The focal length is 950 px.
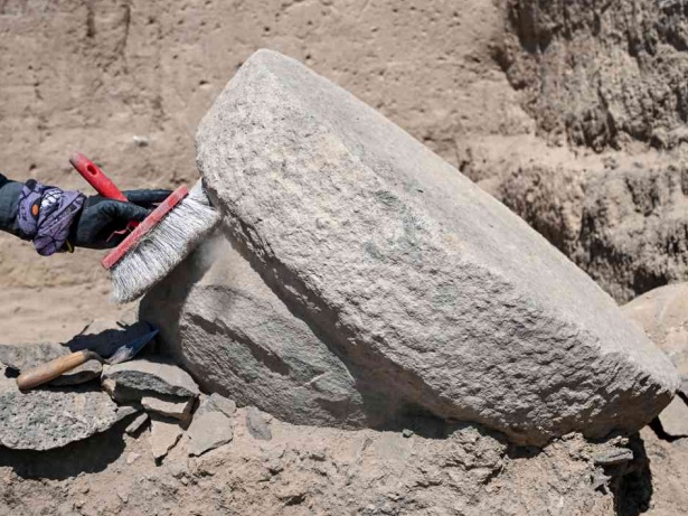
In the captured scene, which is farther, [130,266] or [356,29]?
[356,29]

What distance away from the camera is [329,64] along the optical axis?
3.91 metres

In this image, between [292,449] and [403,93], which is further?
[403,93]

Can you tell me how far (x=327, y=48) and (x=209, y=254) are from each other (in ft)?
5.59

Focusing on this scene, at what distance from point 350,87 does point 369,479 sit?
1997 millimetres

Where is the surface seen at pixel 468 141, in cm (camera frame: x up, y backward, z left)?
(49, -400, -52)

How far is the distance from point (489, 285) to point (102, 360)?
1133 millimetres

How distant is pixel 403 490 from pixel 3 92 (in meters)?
2.41

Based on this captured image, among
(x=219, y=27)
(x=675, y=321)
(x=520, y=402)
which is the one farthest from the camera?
(x=219, y=27)

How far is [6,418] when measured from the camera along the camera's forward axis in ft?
8.24

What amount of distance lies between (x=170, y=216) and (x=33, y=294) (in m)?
1.75

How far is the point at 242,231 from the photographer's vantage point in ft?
7.61

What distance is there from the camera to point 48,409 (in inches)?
99.5

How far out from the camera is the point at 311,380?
2406 mm

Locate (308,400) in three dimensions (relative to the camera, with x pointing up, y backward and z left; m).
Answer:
(-0.37, -2.46, 0.09)

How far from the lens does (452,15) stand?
12.8 feet

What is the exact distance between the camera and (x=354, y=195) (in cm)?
214

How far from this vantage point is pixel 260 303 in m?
2.36

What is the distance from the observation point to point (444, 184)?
2.64 metres

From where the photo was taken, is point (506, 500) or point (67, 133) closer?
point (506, 500)

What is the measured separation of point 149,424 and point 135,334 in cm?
27

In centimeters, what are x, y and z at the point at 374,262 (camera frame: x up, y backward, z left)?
(-1, -212, -7)

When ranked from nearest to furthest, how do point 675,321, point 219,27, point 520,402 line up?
1. point 520,402
2. point 675,321
3. point 219,27
